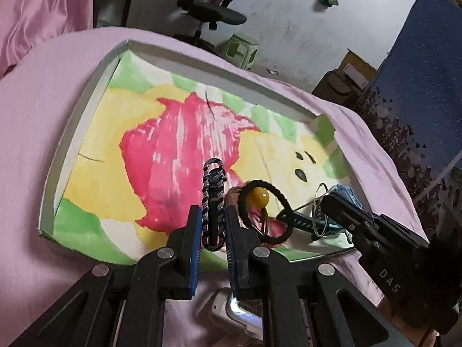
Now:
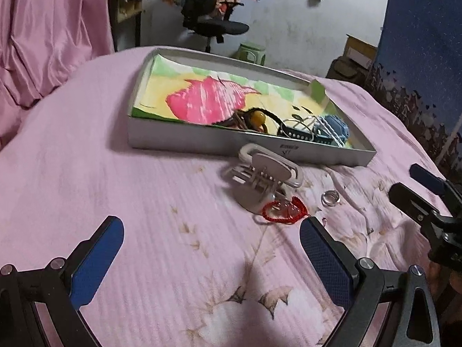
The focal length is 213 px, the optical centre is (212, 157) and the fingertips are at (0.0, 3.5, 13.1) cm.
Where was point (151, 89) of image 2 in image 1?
[101, 117]
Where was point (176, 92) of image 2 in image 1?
[141, 125]
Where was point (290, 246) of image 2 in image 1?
out of view
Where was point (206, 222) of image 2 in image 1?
out of view
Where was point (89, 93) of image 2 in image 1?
[17, 110]
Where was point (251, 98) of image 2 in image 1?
[247, 139]
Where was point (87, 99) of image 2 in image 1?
[10, 122]
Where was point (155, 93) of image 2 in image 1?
[106, 128]
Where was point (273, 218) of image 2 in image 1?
out of view
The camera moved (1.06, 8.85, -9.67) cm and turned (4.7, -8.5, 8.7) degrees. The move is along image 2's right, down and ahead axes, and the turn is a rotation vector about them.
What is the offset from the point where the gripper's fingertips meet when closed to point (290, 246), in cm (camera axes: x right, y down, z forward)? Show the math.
Match in image 1: out of view, so can't triangulate
Depth by eye: about 14.1 cm
Right of the camera: about 5.9 cm
Down from the camera: about 6.6 cm
Offset = (right, down, depth) - fingertips = (5.9, 6.6, 14.1) - (0.0, 3.5, 13.1) = (5.9, 3.1, 1.0) cm
Between the fingers? no
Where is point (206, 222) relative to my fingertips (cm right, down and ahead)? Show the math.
Match in image 1: out of view, so can't triangulate
Depth by eye: about 14.4 cm
Right of the camera = (x - centre x) * depth / focal length = (206 - 212) * 14.4 / 213 = -0.4 cm
Down from the camera = (y - centre y) * depth / focal length = (222 - 157) * 14.4 / 213 = 4.4 cm
Offset = (right, down, depth) - fingertips = (-0.4, 4.4, 14.4) - (0.0, 3.5, 13.1) = (-0.4, 0.9, 1.3) cm
Between the fingers? maybe
